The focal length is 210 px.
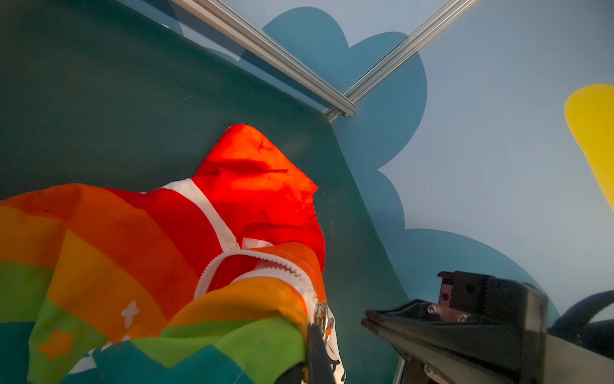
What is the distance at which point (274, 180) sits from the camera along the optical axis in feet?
0.939

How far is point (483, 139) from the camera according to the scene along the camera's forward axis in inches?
21.76

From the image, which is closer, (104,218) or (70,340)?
(70,340)

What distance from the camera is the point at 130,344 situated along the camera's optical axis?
7.6 centimetres

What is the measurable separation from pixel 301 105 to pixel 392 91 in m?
0.281

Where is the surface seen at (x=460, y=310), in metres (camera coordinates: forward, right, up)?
(0.166, 0.122, -0.074)

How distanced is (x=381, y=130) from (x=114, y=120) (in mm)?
648

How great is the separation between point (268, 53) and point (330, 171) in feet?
0.962

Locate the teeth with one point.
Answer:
(265, 258)

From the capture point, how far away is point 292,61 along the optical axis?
445 mm

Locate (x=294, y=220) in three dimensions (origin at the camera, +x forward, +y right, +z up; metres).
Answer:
(0.325, -0.014, -0.019)

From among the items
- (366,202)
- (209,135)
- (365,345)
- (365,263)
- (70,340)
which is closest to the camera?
(70,340)

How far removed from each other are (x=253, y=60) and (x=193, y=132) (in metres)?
0.242

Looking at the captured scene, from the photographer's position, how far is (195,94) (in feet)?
1.070

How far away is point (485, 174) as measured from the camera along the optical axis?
559mm

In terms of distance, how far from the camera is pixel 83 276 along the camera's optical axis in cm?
15.1

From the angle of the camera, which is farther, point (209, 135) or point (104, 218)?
point (209, 135)

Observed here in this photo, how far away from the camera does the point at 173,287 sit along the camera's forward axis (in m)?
0.187
